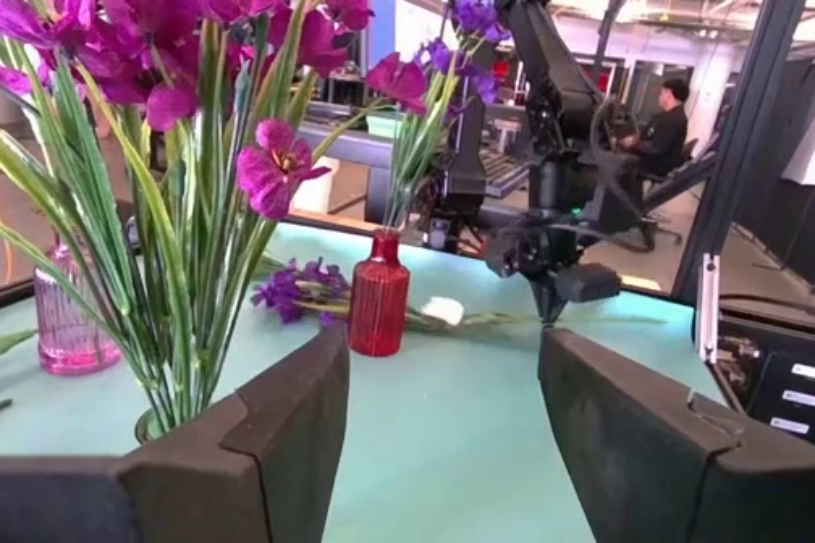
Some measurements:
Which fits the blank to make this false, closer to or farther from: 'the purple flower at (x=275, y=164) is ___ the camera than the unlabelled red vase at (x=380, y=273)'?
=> Farther from
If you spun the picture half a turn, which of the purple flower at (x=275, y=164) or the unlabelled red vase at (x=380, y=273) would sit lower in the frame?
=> The purple flower
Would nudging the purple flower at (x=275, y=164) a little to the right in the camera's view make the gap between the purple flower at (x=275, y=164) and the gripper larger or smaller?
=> Smaller
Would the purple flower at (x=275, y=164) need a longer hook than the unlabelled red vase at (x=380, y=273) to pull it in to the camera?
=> No
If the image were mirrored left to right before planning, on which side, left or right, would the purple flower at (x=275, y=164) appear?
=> Right
